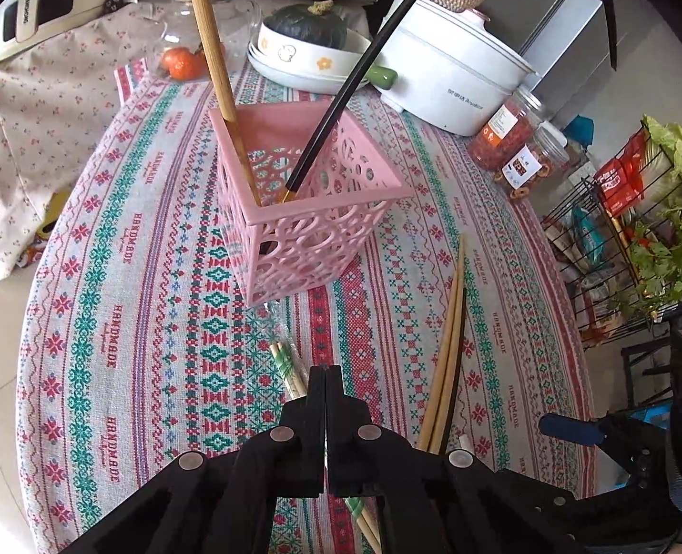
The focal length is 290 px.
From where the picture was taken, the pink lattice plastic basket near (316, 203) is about 0.107 metres away.
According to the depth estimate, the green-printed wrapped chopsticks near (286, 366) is 0.173 metres from the camera.
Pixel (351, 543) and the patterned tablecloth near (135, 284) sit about 0.223 metres from each other.
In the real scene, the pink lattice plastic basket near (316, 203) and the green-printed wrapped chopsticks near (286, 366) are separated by 0.109 metres, point to point.
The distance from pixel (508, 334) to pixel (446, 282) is 0.088 metres.
